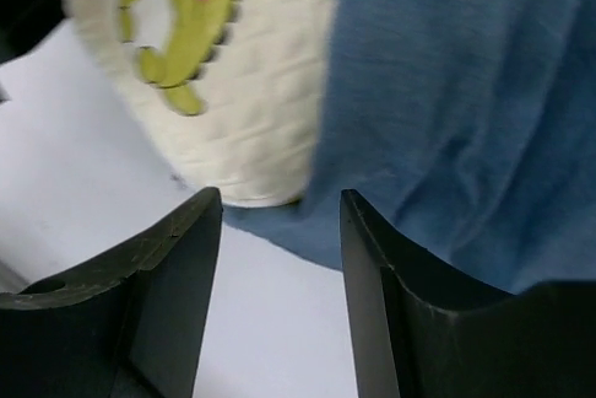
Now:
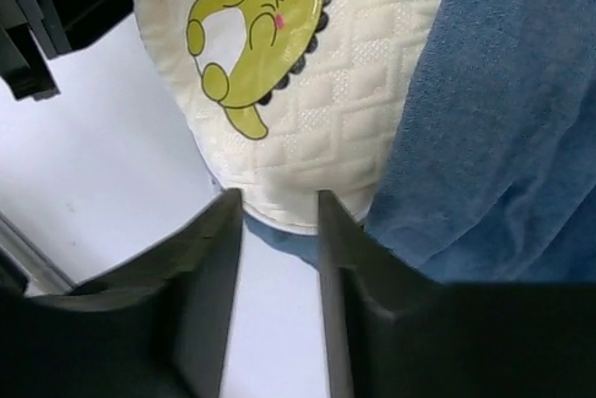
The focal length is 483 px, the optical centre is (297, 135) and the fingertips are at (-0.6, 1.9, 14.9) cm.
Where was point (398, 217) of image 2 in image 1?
[341, 177]
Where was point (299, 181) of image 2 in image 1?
[241, 151]
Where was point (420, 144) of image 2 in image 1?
[344, 98]
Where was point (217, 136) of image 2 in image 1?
[159, 118]
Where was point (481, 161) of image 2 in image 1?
[410, 111]
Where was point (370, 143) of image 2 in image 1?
[302, 104]
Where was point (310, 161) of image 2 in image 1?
[248, 130]
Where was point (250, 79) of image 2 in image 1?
[182, 56]
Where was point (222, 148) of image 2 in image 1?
[165, 129]
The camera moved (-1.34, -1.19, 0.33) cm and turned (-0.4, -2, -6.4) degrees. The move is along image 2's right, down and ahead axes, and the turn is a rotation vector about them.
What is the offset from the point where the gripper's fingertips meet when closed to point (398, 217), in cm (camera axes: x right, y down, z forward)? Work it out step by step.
Match in image 1: (341, 177)
Lens distortion: small
Corrected for the turn = (341, 177) rotated by (0.4, 2, 6.4) degrees = (353, 179)
Disparity in x = 353 − 398 = -45 px
Pixels from centre = 353 − 297 = 56 px
Depth = (focal length × move right − pixels from centre × move ahead) ÷ disparity = (483 × (-1.34) − 56 × 0.33) ÷ (-45) = (-647.22 − 18.48) ÷ (-45) = -665.7 ÷ (-45) = 14.8 cm
Right of the camera = (x − centre x) × depth ÷ focal length = (398 − 297) × 14.8 ÷ 483 = 3.1 cm
Down from the camera = (y − centre y) × depth ÷ focal length = (217 − 135) × 14.8 ÷ 483 = 2.5 cm
From the fingertips = (right, down, depth) − fingertips = (3.1, 2.5, 14.8) − (-0.6, 1.9, 14.9) = (3.7, 0.6, -0.1) cm
Is that point where the fingertips would close? maybe
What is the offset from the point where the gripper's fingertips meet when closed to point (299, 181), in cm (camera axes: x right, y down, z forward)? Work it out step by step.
Match in image 1: (241, 151)
Lens distortion: small
Corrected for the turn = (241, 151) rotated by (0.4, 2, 6.4) degrees = (257, 142)
Disparity in x = 257 − 299 = -42 px
Pixels from centre = 257 − 297 = -40 px
Depth = (focal length × move right − pixels from centre × move ahead) ÷ disparity = (483 × (-1.34) − (-40) × 0.33) ÷ (-42) = (-647.22 − (-13.2)) ÷ (-42) = -634.02 ÷ (-42) = 15.1 cm
Right of the camera = (x − centre x) × depth ÷ focal length = (299 − 297) × 15.1 ÷ 483 = 0.1 cm
Down from the camera = (y − centre y) × depth ÷ focal length = (181 − 135) × 15.1 ÷ 483 = 1.4 cm
From the fingertips = (right, down, depth) − fingertips = (0.1, 1.4, 15.1) − (-0.6, 1.9, 14.9) = (0.7, -0.5, 0.2) cm
Is that point where the fingertips would close? yes
